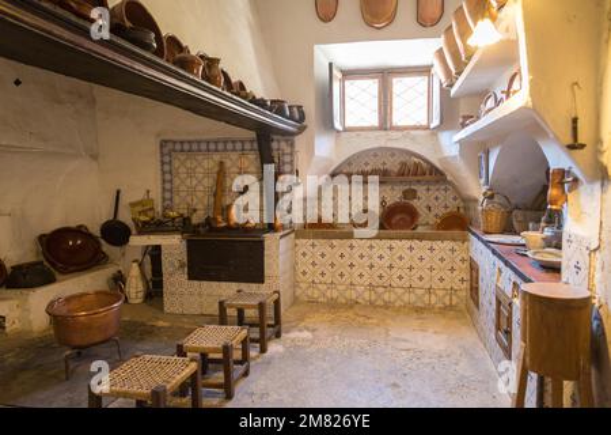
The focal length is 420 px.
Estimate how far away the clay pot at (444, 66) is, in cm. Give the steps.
Opposite edges: (435, 51), (450, 87)
Real size ≈ 33.0 cm
Size in pixels = √((450 − 435)² + (87 − 51)²) = 39 px
Distance = focal length × real size / size in pixels = 420 × 33.0 / 39 = 355.4 cm
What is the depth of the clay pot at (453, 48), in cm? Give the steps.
Opposite edges: (444, 30), (461, 73)
Real size ≈ 34.7 cm
Size in pixels = √((461 − 444)² + (73 − 30)²) = 46 px
Distance = focal length × real size / size in pixels = 420 × 34.7 / 46 = 316.8 cm
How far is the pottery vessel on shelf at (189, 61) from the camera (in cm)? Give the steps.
Opposite edges: (172, 58), (201, 77)
Real size ≈ 19.2 cm
Size in pixels = √((201 − 172)² + (77 − 58)²) = 35 px
Distance = focal length × real size / size in pixels = 420 × 19.2 / 35 = 230.4 cm
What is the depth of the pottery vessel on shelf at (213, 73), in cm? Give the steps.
Opposite edges: (201, 55), (222, 87)
Real size ≈ 24.8 cm
Size in pixels = √((222 − 201)² + (87 − 55)²) = 38 px
Distance = focal length × real size / size in pixels = 420 × 24.8 / 38 = 274.1 cm
